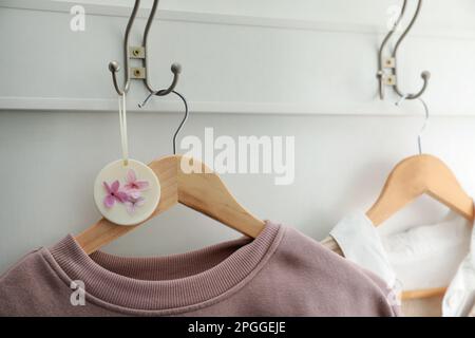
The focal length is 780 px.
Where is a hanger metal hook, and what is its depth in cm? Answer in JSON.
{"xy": [424, 124], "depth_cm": 95.2}
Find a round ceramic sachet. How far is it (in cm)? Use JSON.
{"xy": [127, 192], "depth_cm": 76.9}
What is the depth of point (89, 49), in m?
0.856
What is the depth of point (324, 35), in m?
0.946
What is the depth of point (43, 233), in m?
0.848
